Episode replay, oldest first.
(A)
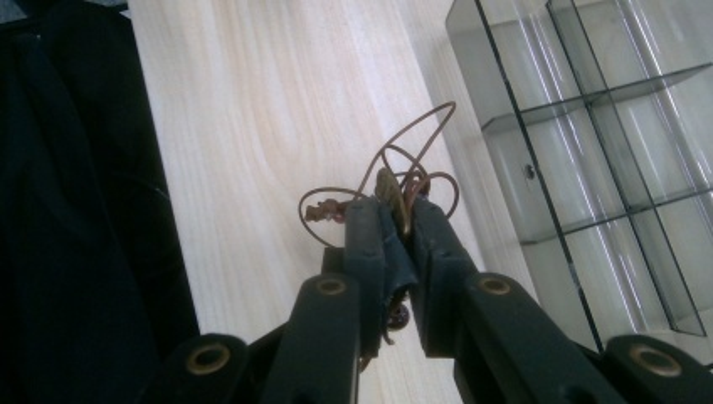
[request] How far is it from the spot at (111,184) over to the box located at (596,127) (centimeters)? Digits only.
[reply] 30.5
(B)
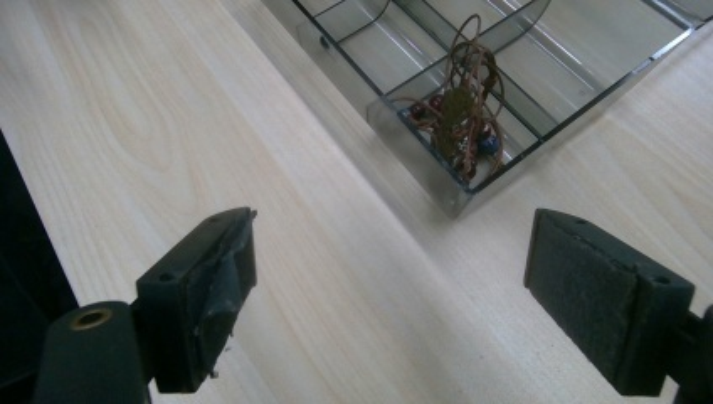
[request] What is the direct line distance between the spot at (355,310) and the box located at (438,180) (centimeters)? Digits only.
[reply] 6.6
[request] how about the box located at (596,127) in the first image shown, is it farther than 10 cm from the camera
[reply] yes
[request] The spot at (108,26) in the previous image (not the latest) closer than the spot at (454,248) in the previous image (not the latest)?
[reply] no
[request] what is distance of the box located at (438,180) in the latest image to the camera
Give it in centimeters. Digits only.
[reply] 14.7
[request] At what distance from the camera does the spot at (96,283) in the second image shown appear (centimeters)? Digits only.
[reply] 16.8
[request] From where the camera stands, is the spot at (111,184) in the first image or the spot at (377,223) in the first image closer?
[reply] spot at (377,223) in the first image
